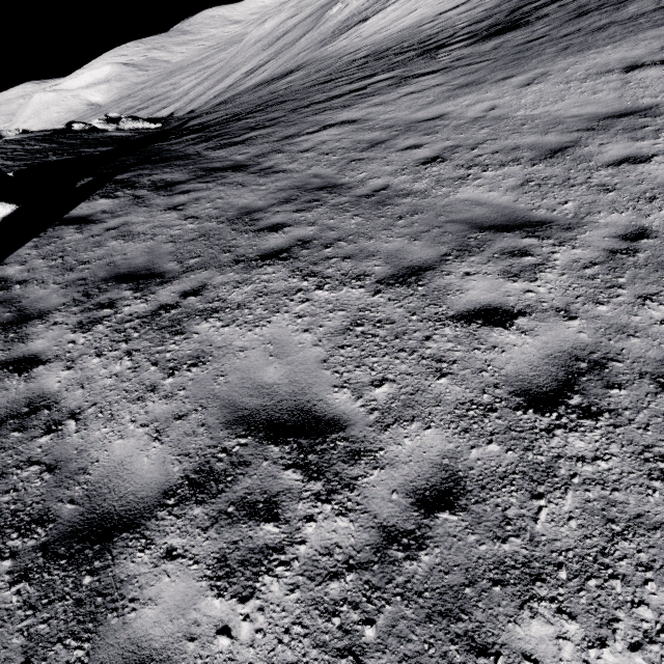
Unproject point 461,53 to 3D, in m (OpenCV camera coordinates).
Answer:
(5.15, -11.10, 13.23)

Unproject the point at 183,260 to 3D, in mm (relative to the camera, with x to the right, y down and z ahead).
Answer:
(-2557, -1221, 5703)

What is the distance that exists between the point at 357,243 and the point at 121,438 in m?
3.93

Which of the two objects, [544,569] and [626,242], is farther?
[626,242]

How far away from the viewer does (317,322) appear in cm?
402

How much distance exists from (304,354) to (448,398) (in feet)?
5.16

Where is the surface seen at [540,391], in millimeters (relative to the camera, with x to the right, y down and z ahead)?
(1841, 528, 2938)

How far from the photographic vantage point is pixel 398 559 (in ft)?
7.52

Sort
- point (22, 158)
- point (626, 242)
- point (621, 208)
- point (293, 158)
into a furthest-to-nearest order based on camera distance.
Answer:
point (22, 158)
point (293, 158)
point (621, 208)
point (626, 242)

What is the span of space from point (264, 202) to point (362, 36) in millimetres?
28999

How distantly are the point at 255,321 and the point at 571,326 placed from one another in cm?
350

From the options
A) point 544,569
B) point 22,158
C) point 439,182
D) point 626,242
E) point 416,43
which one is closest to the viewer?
point 544,569

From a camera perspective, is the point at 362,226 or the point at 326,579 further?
the point at 362,226

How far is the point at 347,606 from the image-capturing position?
2.17 meters

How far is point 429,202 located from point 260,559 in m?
5.62

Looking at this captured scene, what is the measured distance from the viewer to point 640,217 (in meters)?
4.30

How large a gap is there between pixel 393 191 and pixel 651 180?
3.81 metres

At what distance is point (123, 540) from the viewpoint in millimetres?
2691

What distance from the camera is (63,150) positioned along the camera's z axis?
16.7m

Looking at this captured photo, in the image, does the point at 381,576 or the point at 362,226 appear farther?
the point at 362,226

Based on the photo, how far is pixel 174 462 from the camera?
3.08 meters

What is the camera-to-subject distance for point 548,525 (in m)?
2.26

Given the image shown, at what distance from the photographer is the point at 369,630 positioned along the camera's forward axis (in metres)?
2.07
